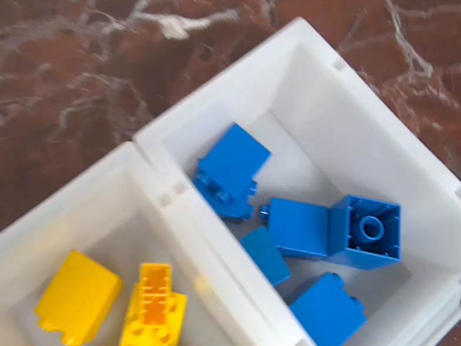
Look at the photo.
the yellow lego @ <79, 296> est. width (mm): 36
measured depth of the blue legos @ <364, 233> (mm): 230
